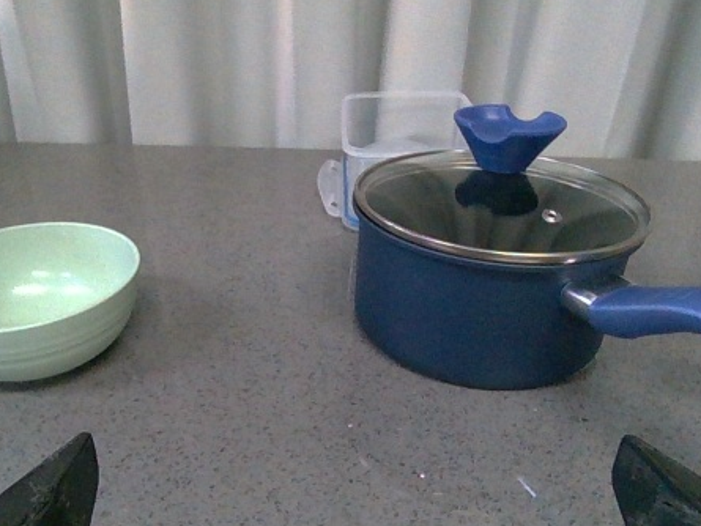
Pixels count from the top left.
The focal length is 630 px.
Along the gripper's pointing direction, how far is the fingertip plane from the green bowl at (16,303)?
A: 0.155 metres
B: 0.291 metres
B
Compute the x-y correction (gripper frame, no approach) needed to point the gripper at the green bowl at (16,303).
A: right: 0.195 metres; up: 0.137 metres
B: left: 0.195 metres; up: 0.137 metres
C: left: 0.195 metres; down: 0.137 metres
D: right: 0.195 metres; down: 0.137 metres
C
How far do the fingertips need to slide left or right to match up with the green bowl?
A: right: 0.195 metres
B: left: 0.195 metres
B
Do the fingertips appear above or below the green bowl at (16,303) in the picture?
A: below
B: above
A
